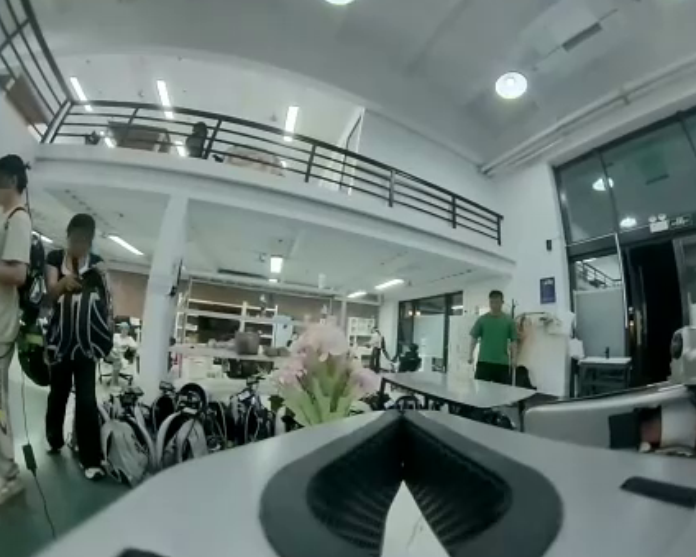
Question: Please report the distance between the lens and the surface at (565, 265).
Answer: about 297 cm

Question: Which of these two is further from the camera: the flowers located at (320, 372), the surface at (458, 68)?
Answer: the surface at (458, 68)

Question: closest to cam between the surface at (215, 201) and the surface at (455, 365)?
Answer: the surface at (215, 201)

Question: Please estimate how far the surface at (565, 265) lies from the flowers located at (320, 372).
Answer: about 434 cm

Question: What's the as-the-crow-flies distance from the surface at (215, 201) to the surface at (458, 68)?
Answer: about 426 cm

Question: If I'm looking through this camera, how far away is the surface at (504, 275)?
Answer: about 387 cm

